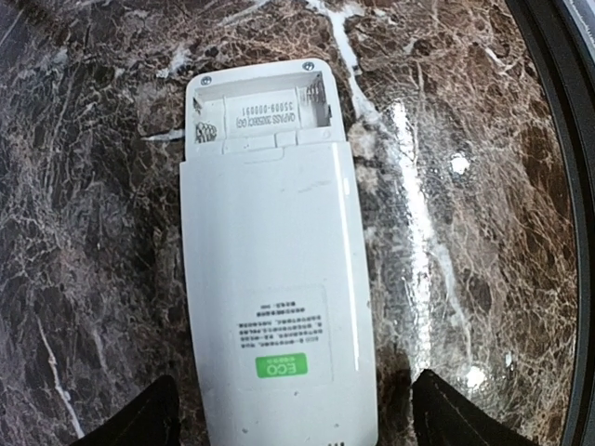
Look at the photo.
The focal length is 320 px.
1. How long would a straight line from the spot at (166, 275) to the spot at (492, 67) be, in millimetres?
approx. 163 mm
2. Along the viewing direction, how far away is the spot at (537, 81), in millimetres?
approx. 110 mm
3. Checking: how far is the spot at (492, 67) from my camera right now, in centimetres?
approx. 11.2 cm
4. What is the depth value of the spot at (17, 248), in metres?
approx. 0.115 m
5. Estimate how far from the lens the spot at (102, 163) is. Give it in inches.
approx. 4.6 in
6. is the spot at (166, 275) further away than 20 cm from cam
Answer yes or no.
no
